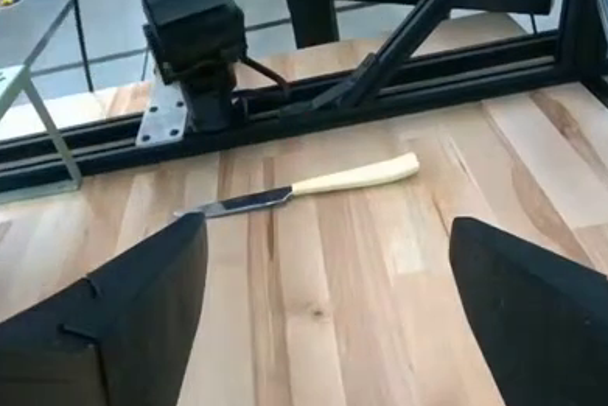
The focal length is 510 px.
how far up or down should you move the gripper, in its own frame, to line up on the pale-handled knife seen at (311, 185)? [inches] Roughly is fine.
Shift 5 inches down.
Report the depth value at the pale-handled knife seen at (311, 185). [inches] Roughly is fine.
Maybe 17 inches.
